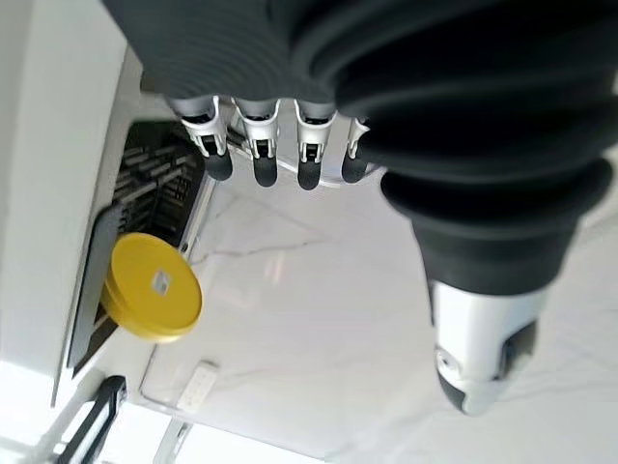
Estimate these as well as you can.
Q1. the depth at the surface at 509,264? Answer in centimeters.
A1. Around 6.5 centimeters.

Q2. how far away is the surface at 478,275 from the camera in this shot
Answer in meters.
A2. It's 0.070 meters away.

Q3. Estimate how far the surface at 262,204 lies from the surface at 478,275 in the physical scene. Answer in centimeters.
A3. Estimated: 66.5 centimeters.

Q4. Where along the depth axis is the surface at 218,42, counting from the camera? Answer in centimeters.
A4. That's 6.2 centimeters.

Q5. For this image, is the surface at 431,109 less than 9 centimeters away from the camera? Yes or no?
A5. yes

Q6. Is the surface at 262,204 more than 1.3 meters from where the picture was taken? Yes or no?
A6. no

